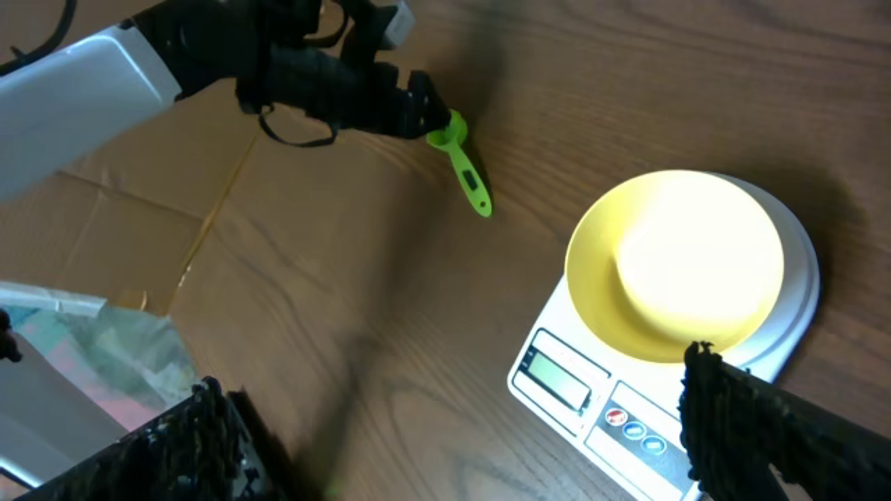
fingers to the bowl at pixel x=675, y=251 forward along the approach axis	20.1 cm
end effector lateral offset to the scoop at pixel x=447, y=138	right by 0.4 cm
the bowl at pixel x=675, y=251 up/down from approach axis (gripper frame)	down by 5.5 cm
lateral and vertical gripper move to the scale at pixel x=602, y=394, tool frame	right by 11.5 cm, down by 16.1 cm
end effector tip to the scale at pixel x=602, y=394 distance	26.9 cm
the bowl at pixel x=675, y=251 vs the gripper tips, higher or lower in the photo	higher
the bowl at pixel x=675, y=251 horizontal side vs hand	right
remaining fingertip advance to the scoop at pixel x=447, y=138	41.2 cm
